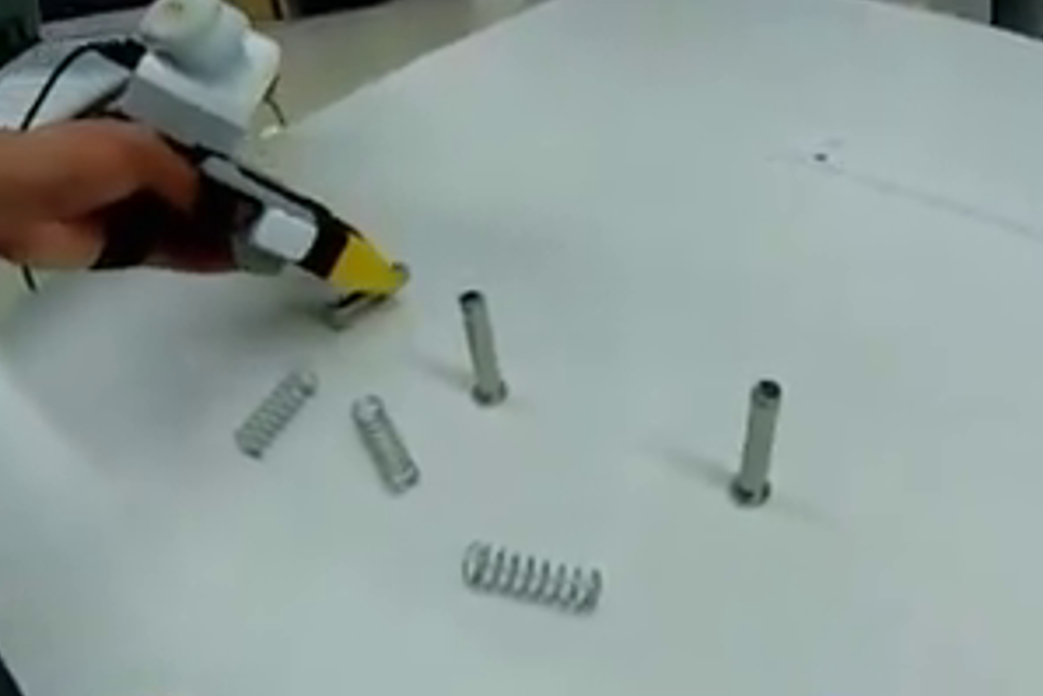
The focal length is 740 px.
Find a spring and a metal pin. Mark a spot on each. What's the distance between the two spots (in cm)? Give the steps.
Spring: at (509, 575), depth ≈ 28.1 cm
Metal pin: at (750, 487), depth ≈ 28.5 cm
Gap across the image ≈ 10.3 cm
Depth gap = 28.5 − 28.1 = 0.4 cm
Straight-line distance = √(gap across the image² + depth gap²) = √(10.3² + 0.4²) = 10.3 cm
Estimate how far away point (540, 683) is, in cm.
24.7
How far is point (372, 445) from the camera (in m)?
0.345
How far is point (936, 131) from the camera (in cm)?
51.4
